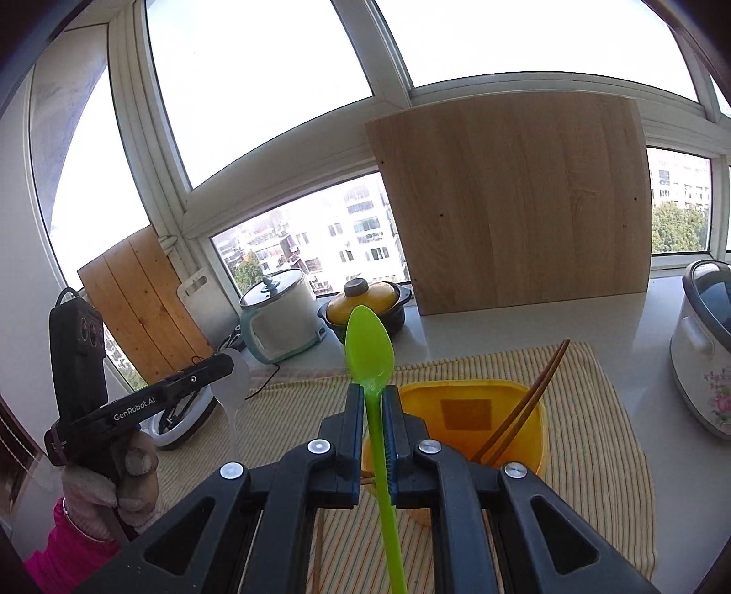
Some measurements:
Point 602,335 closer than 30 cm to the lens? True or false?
false

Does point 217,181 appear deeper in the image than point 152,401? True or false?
true

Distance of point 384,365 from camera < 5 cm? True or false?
false

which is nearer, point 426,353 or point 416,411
point 416,411

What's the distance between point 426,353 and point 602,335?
33.7 cm

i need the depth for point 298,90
45.0 cm

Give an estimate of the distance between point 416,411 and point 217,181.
71.3 cm

